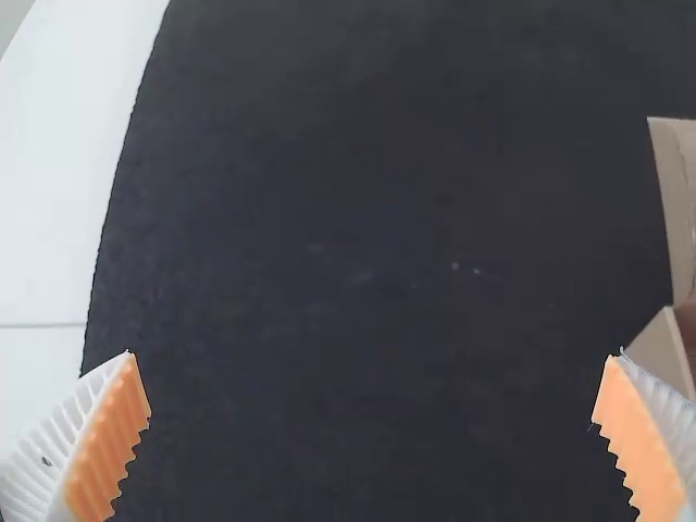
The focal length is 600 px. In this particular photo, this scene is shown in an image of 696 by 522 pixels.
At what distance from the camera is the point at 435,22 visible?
1.997ft

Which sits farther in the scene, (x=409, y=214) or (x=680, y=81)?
(x=680, y=81)

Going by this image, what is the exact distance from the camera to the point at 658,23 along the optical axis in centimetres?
64.9

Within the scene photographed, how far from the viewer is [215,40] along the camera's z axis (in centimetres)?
58.8

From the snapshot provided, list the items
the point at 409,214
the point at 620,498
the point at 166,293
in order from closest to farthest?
the point at 620,498 < the point at 166,293 < the point at 409,214

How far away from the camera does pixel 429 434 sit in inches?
15.29

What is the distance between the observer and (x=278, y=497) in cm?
36.3

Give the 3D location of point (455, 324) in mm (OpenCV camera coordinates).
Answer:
(57, 38, 429)

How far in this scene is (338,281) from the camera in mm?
444

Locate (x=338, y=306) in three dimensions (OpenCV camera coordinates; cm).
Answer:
(-2.6, 2.5, 43.4)

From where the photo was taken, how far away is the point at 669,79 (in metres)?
0.587

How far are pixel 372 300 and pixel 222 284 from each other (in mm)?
113

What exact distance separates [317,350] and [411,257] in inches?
4.06

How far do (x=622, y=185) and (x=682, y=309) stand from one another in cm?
19.2

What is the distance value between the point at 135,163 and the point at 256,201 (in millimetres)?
129

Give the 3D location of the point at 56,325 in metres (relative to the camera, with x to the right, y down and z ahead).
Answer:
(-0.260, 0.044, 0.424)

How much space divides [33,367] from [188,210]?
190 mm

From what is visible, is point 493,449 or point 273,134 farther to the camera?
point 273,134

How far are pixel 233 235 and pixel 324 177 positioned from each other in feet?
0.297

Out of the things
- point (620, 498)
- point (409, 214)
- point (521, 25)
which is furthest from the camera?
point (521, 25)

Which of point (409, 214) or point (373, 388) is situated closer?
point (373, 388)

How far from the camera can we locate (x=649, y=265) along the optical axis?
0.460 meters

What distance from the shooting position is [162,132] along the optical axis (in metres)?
0.519
